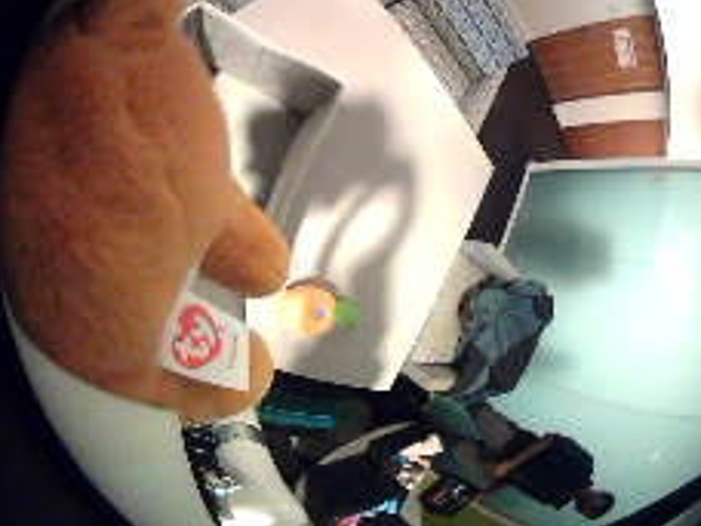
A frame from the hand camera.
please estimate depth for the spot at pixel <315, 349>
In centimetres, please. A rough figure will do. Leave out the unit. 51
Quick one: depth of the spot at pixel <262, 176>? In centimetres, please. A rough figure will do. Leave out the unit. 37
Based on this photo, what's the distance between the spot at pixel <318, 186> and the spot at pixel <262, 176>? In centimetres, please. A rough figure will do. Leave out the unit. 11
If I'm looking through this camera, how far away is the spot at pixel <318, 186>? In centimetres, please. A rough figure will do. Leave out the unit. 43
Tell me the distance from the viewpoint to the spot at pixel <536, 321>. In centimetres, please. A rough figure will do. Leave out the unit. 111
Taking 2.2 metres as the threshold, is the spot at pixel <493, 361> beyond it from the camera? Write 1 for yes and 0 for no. 0
